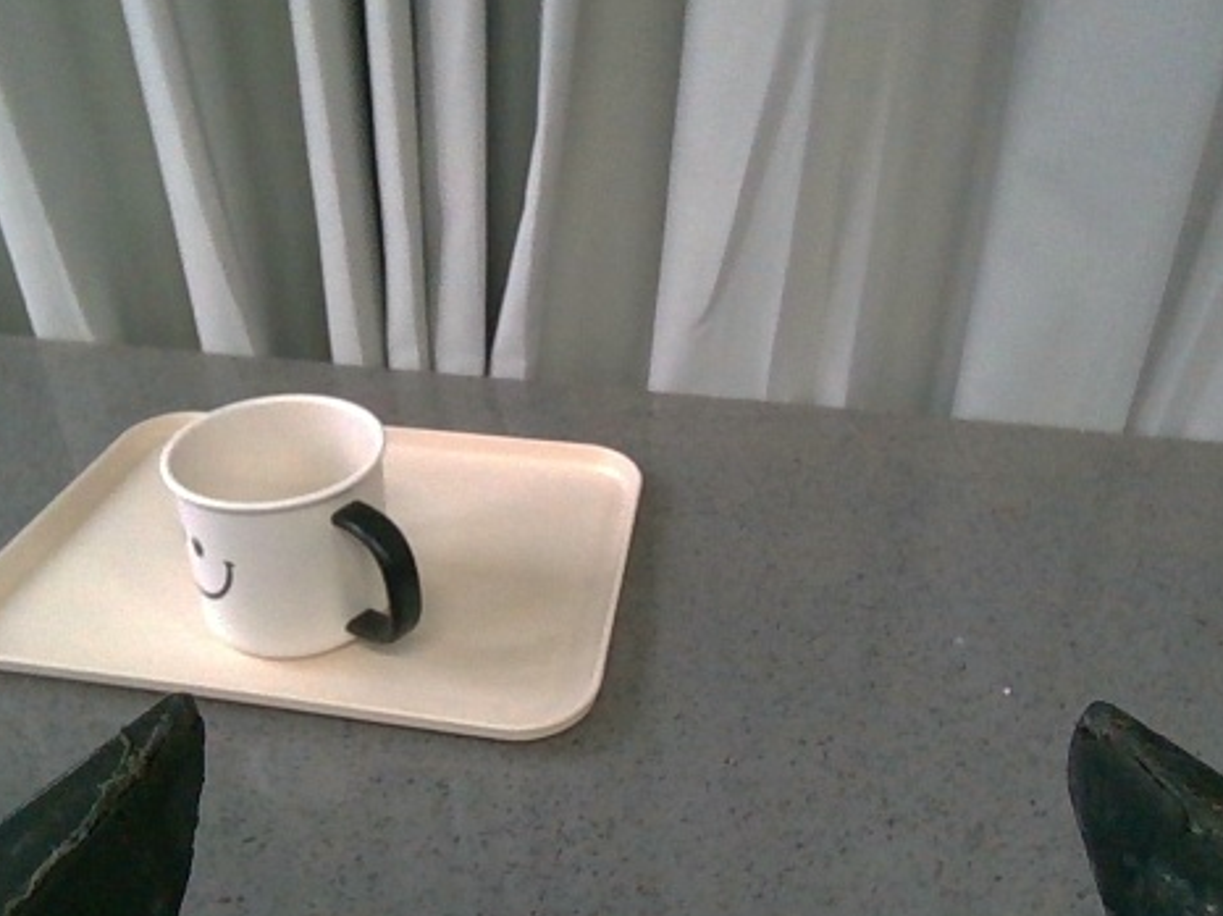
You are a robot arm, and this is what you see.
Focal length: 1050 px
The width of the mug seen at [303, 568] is 87 mm.
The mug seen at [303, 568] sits 429 mm from the camera.
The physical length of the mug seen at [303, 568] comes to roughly 122 mm.
